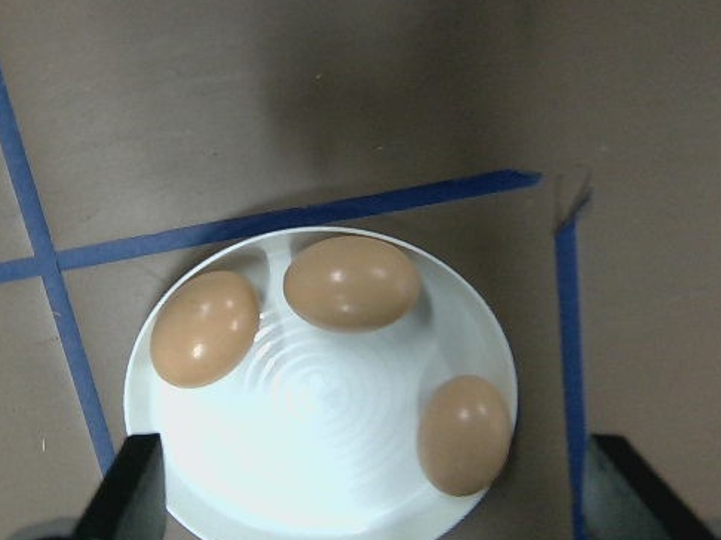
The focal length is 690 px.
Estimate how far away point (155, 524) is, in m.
0.135
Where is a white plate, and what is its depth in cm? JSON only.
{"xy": [292, 469], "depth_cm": 34.6}
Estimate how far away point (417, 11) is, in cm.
28.4
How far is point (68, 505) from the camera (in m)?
0.359
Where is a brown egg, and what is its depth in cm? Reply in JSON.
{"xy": [203, 331], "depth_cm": 28.9}
